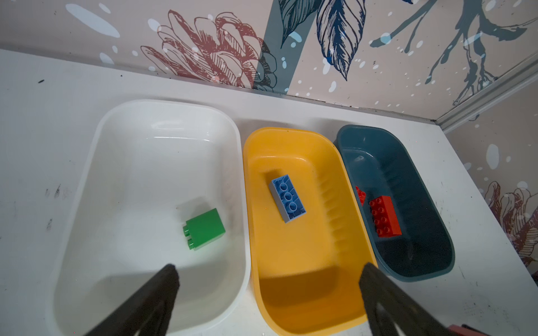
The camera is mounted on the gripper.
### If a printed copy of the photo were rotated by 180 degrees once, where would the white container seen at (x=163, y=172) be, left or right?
right

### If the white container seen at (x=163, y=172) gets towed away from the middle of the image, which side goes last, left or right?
right

